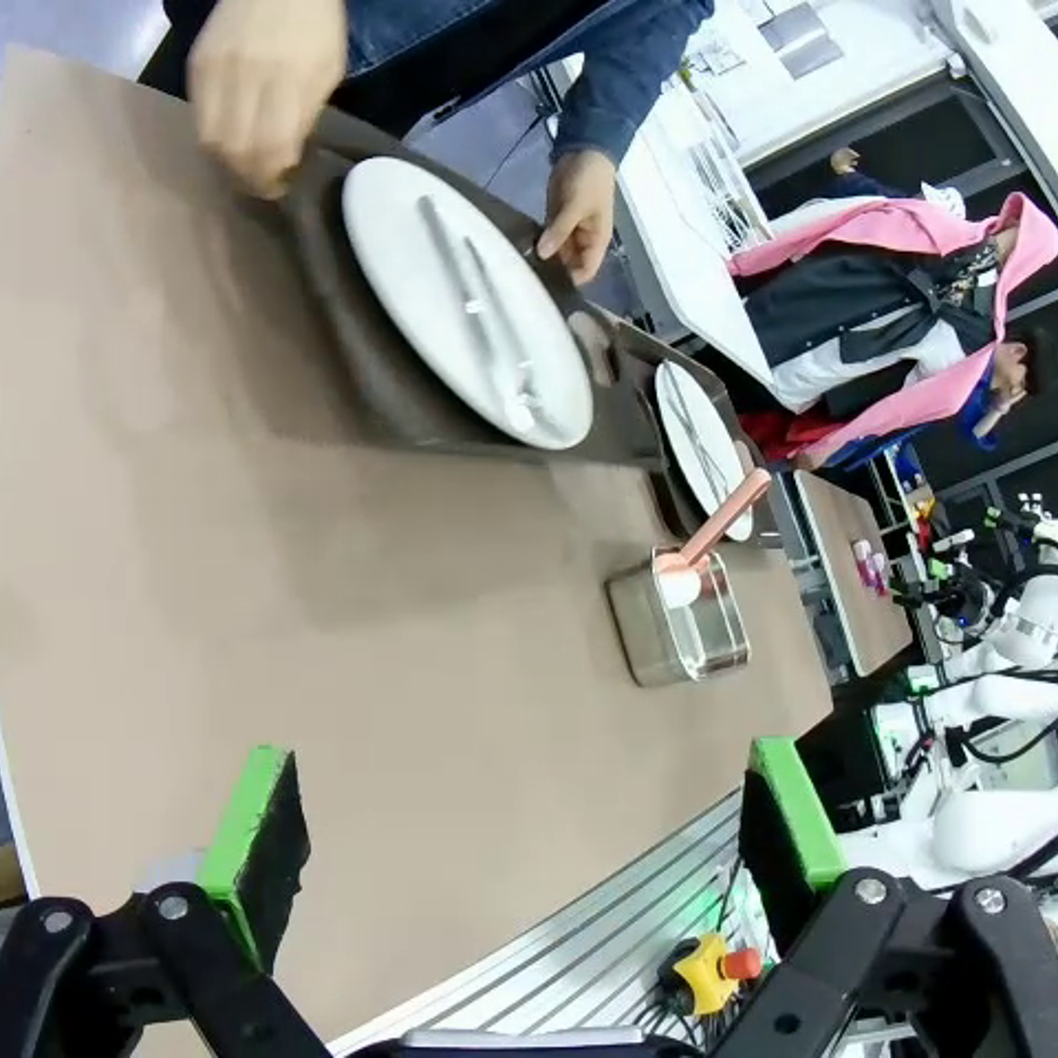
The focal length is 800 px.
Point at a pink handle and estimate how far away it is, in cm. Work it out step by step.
Position in the image: (750, 490)
Edges: (683, 560), (767, 472)
Apparent size = sqrt((767 - 683)^2 + (560 - 472)^2) = 122 px
Real size: about 11.1 cm
Depth = focal length * real size / apparent size = 800 * 11.1 / 122 = 72.8 cm
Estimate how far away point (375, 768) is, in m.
0.426
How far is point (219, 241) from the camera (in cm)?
47.0
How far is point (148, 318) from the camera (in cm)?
40.5
